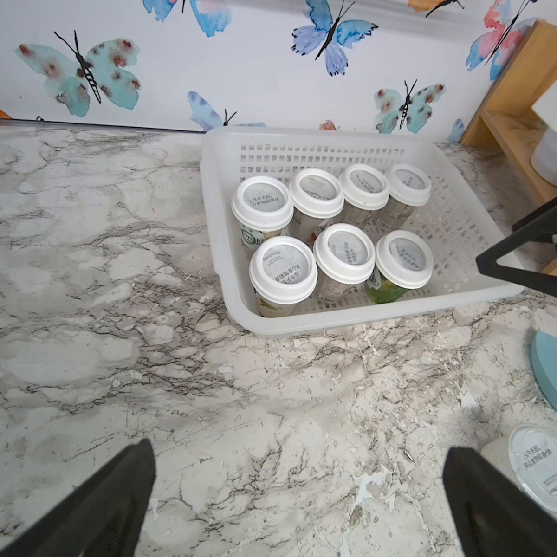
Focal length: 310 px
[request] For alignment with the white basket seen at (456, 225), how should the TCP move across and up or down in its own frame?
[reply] 21.0 cm to the right and 3.3 cm down
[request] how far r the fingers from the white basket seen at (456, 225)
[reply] 39.9 cm
